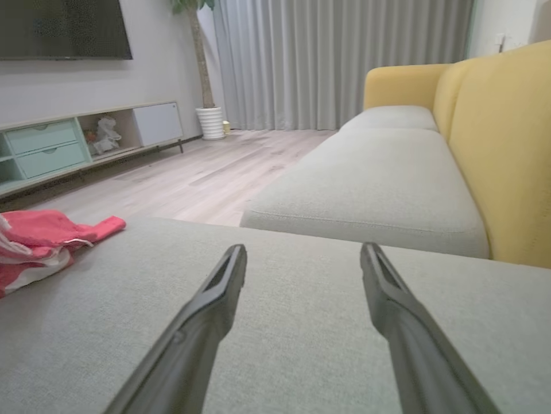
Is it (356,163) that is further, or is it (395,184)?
(356,163)

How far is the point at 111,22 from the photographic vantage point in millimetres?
2576

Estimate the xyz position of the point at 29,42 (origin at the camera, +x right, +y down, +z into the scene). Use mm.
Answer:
(-1662, -1108, 2044)

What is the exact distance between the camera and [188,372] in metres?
0.063

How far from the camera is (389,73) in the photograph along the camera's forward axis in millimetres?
2511

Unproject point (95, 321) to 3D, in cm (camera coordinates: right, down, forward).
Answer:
(-20.3, 13.0, 32.3)

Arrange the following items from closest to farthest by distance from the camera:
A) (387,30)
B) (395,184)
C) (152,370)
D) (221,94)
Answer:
(152,370)
(395,184)
(387,30)
(221,94)

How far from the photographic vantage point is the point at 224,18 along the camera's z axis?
12.729 ft

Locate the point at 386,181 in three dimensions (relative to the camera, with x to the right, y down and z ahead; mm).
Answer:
(279, -63, 698)

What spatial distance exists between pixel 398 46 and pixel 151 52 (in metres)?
2.642

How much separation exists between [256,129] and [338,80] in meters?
1.336

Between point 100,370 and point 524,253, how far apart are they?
0.628m

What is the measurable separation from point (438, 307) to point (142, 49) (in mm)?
3497

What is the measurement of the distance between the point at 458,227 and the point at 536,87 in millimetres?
280

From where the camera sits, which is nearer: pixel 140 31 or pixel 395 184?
pixel 395 184

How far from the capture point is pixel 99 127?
2.527 metres

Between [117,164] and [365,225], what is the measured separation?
280.0 centimetres

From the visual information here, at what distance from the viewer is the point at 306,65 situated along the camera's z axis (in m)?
3.659

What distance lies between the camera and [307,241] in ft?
1.503

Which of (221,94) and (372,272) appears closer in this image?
(372,272)

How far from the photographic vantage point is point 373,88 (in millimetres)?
2609

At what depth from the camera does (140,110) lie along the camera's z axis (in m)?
2.555

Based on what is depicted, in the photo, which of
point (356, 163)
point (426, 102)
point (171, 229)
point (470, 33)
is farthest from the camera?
point (470, 33)
